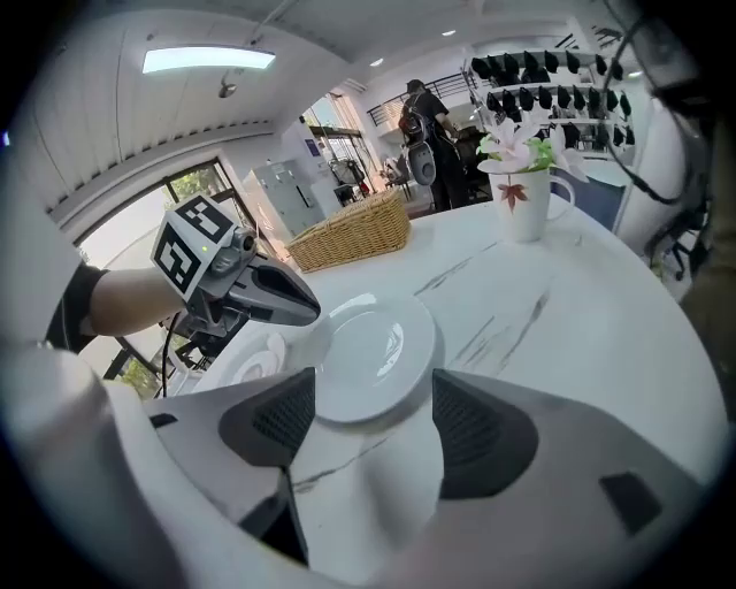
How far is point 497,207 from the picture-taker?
0.621 ft

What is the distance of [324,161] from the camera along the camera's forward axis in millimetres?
3319

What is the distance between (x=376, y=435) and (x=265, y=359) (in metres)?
0.200

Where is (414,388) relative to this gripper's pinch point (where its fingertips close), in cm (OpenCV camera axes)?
(4.0, 2.5, 1.5)

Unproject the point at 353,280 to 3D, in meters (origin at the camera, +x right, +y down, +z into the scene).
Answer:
(-0.032, -0.014, 0.309)

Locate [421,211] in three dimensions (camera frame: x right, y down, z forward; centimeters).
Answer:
(75.6, -116.0, 244.7)

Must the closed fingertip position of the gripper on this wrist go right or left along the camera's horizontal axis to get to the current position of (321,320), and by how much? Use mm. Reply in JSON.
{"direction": "left", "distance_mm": 67}

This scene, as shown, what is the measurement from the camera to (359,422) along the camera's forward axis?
0.381 feet

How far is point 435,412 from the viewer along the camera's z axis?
0.080 m

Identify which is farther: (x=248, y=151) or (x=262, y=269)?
(x=248, y=151)

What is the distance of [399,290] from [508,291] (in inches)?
5.07

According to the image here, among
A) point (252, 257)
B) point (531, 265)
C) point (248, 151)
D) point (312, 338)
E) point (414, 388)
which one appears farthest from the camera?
point (248, 151)

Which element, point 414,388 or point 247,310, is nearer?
point 414,388

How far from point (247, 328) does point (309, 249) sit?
9.58 inches

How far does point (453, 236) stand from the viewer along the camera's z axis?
11.04 inches

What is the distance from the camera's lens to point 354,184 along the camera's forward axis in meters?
3.759

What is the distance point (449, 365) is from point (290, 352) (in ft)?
0.656

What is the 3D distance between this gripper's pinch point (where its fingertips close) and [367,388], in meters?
0.045

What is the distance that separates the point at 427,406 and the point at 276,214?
2.826 meters

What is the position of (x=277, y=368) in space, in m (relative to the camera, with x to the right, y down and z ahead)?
(-0.119, 0.102, 0.193)

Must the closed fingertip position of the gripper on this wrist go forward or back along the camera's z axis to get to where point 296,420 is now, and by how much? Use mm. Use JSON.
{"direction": "back", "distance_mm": 39}

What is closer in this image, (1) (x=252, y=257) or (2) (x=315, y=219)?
(1) (x=252, y=257)

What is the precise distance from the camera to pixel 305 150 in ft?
9.630

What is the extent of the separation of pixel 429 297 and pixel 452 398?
13.7 cm

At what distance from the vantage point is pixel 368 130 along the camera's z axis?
12.882ft

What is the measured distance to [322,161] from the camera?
3.269 metres

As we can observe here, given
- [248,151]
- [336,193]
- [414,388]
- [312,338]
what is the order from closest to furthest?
[414,388] → [312,338] → [248,151] → [336,193]
